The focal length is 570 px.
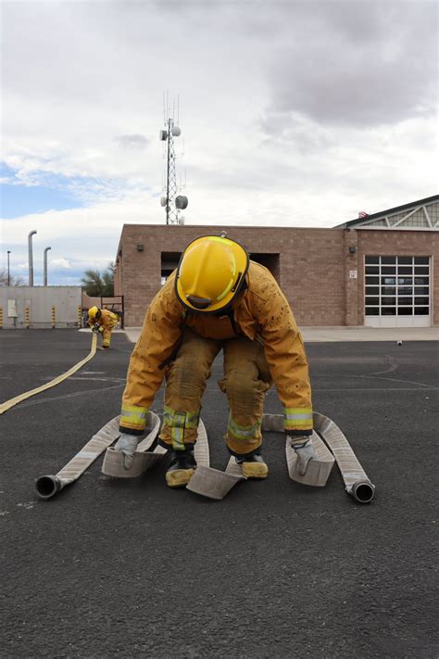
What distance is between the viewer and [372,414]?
5484 millimetres

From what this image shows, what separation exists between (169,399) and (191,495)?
0.57 metres

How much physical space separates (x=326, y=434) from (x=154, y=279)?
72.4ft

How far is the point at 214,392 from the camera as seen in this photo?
704 cm

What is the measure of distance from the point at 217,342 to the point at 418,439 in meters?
1.95

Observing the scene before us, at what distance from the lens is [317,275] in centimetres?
2664

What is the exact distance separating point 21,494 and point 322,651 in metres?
1.99

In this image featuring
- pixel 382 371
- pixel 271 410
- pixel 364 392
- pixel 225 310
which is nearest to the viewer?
pixel 225 310

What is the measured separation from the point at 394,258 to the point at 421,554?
26550 mm

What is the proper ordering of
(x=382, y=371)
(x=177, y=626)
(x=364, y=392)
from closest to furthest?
(x=177, y=626) < (x=364, y=392) < (x=382, y=371)

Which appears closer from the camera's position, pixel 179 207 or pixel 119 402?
pixel 119 402

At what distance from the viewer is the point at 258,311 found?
319 centimetres

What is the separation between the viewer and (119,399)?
6477 mm

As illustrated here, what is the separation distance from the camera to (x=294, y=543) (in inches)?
97.2

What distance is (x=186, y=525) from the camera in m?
2.66

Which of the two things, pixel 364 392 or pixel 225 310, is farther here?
pixel 364 392

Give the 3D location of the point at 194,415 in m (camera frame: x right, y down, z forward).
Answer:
(-0.15, 0.51, 3.36)

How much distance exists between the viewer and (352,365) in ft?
34.3

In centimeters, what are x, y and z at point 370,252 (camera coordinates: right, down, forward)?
(724, -367, 2702)

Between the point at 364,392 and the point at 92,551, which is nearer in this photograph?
the point at 92,551

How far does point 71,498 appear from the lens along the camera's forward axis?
3.06 metres

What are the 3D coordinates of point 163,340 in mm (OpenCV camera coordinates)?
(-326, 65, 3293)

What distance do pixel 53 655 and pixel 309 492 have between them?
177 centimetres
